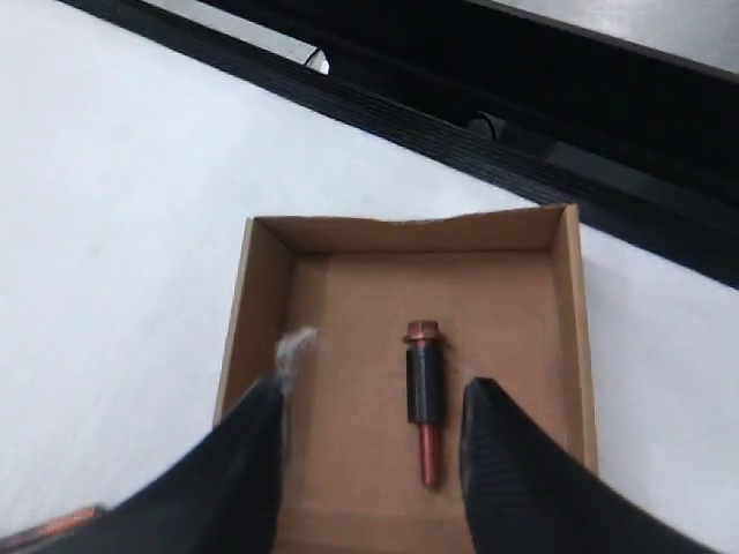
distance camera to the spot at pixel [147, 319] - 298 mm
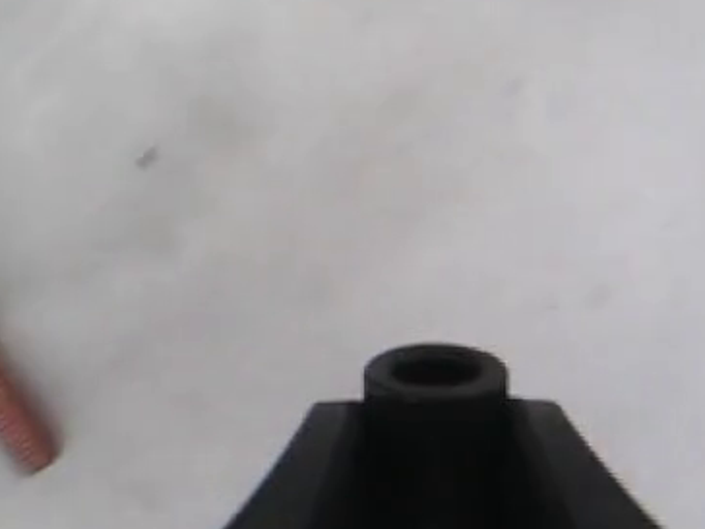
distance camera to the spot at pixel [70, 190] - 205 mm
